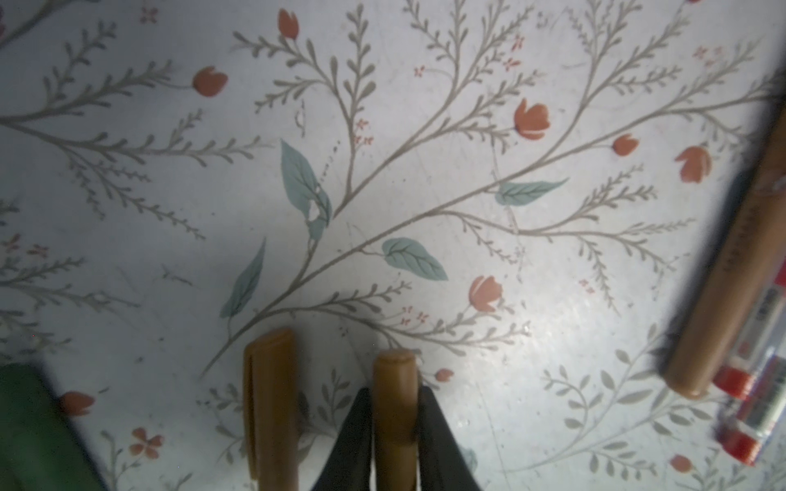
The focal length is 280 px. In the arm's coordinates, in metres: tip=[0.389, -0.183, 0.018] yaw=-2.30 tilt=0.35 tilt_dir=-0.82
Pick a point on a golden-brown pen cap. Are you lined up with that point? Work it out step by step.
Golden-brown pen cap: at (394, 408)
Going straight down, the gripper lands at: (393, 401)
Gap right in the picture ≈ 0.000 m
Gap up in the picture ≈ 0.009 m (measured in the arm's xy plane; from this camera angle, the point appears below the landing spot)
Picture right, in the arm's axes = (cos(yaw), sin(yaw)) = (cos(-2.30), sin(-2.30)) = (-0.666, -0.746)
Picture up, in the arm's axes = (-sin(yaw), cos(yaw)) = (0.746, -0.666)
Move = gap right × picture right + gap up × picture up = 0.000 × (-0.666, -0.746) + 0.009 × (0.746, -0.666) = (0.007, -0.006) m
Target = tip + move = (0.389, -0.183) + (0.007, -0.006) = (0.396, -0.189) m
Length of the move = √(0.007² + (-0.006)²) = 0.009 m
Lined up (within 0.02 m)? 0.009 < 0.02, so yes
